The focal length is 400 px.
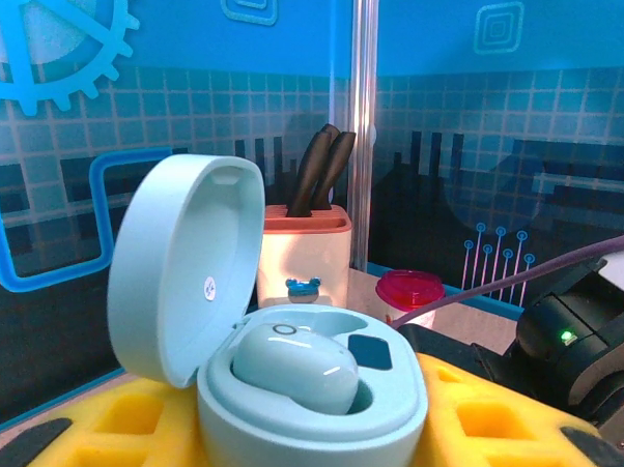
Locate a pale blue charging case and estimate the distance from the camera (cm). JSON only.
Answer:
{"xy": [313, 426], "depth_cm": 5.3}

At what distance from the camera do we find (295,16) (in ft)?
2.308

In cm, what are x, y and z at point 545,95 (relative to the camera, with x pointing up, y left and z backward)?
(22.2, -37.6, -64.6)

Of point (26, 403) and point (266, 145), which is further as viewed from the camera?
point (266, 145)

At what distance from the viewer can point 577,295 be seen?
0.745 ft

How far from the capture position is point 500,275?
762 mm

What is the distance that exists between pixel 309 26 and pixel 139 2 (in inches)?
12.62

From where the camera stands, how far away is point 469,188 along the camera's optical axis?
76.3cm

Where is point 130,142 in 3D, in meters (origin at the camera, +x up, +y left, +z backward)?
(0.122, 0.243, -0.534)

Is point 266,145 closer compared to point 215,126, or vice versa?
point 215,126

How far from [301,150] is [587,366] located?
0.648 metres

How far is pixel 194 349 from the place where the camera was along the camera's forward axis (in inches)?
2.82

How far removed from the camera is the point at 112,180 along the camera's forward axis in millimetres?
526

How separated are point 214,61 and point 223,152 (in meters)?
0.137

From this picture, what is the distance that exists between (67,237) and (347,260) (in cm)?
35.6

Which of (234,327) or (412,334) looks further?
(412,334)

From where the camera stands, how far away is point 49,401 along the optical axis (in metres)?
0.512

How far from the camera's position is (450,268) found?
2.717 ft
